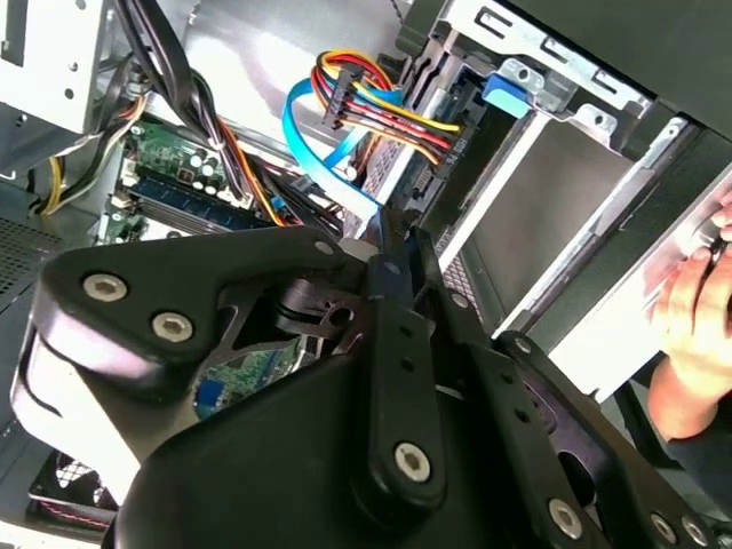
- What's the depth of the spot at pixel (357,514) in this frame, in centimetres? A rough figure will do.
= 6
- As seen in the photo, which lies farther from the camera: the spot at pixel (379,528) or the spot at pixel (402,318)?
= spot at pixel (402,318)
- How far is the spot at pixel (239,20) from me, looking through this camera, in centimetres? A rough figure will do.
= 29
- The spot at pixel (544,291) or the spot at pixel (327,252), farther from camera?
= spot at pixel (544,291)
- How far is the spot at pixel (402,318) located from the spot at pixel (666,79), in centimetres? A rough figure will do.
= 13
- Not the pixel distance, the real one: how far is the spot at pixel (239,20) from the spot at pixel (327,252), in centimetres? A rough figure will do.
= 24
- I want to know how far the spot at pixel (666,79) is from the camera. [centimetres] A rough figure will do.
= 15
